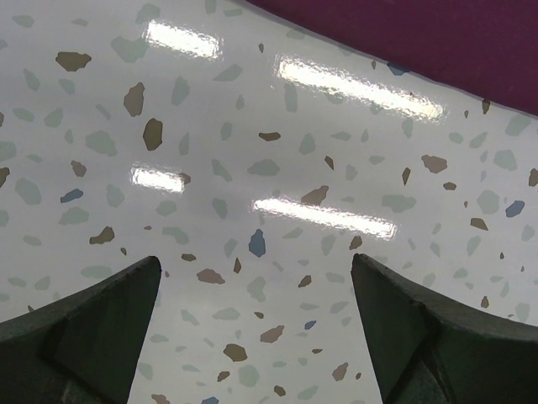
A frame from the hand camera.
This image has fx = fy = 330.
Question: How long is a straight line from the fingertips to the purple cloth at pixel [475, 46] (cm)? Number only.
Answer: 19.3

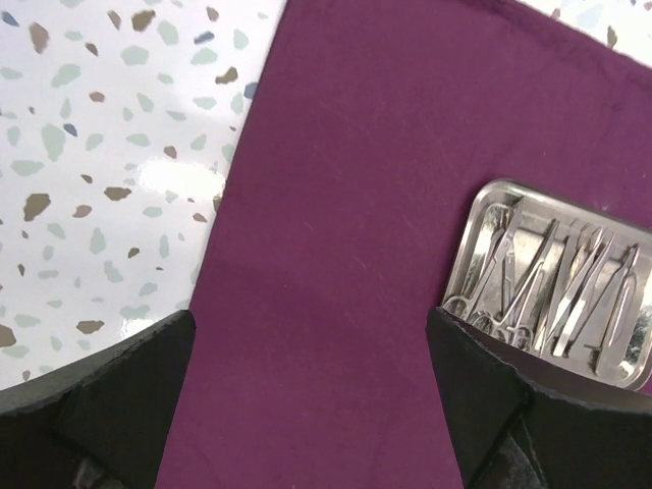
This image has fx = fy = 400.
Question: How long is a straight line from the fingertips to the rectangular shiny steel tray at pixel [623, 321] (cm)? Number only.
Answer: 39.8

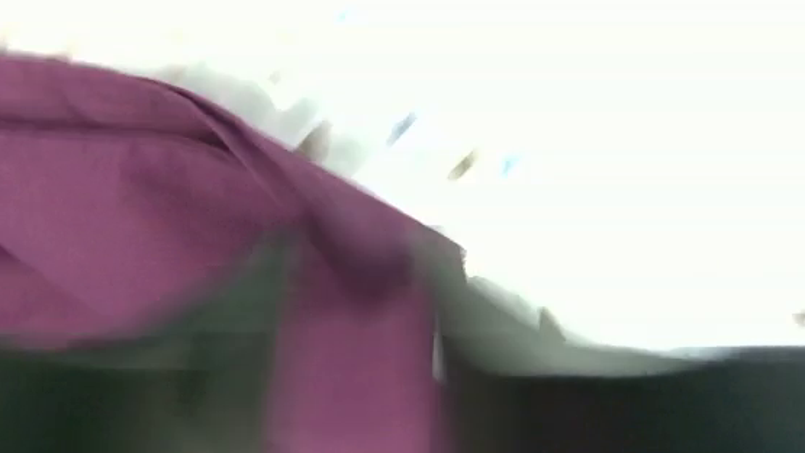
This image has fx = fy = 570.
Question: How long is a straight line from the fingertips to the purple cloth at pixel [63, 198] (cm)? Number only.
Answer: 12.9

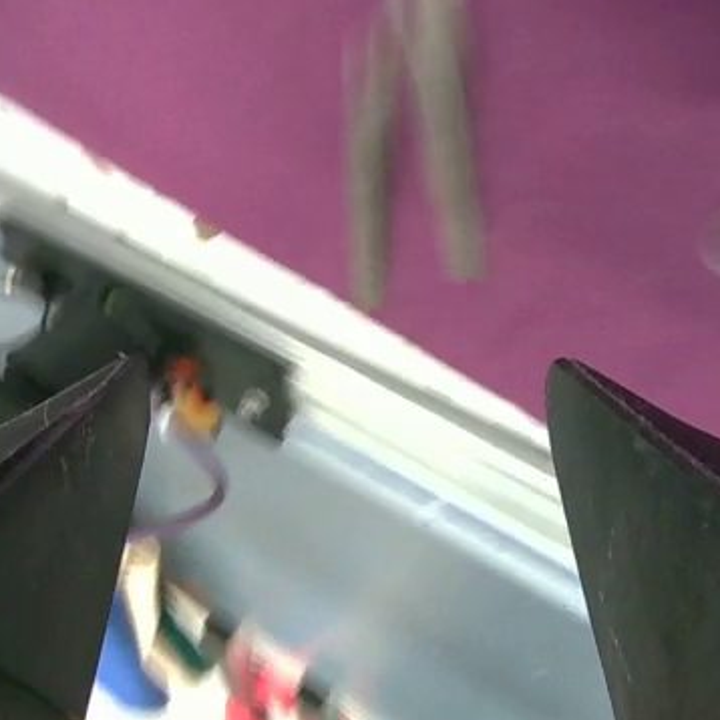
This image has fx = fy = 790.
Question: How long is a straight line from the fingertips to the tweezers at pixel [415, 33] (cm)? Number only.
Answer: 10.8

